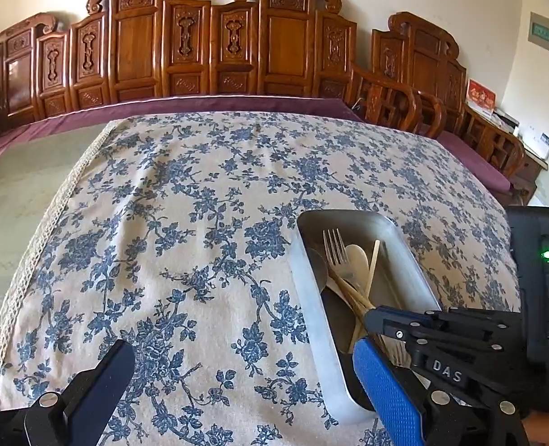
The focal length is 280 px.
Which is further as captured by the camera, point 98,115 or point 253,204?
point 98,115

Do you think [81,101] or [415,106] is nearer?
[415,106]

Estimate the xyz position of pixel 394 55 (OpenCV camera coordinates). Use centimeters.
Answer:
(67.0, -93.5, 121.3)

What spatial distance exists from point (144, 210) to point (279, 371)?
26.7cm

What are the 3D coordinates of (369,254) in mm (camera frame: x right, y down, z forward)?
(117, 36, 324)

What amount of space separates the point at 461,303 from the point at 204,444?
34.2cm

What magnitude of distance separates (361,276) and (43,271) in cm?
37.4

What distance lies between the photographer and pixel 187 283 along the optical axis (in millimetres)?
267

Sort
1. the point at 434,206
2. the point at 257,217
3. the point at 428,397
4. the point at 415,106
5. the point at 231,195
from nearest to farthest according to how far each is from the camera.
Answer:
the point at 428,397 < the point at 257,217 < the point at 231,195 < the point at 434,206 < the point at 415,106

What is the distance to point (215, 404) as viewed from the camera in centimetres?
18.1

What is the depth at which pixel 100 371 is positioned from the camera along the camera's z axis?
73mm

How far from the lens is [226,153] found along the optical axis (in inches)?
19.08

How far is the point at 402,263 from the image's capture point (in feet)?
0.933

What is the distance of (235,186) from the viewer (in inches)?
15.88

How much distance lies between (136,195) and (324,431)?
36.6cm

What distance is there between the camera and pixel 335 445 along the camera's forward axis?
6.51 inches

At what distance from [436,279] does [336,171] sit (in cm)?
25.4

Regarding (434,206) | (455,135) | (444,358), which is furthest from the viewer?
(455,135)

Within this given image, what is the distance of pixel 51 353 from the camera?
17.7 centimetres

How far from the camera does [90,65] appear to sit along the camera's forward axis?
97.6 centimetres

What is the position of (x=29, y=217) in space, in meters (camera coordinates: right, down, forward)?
(-0.382, -0.026, 0.312)

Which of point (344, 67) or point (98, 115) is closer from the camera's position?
point (98, 115)

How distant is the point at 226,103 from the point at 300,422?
3.720ft
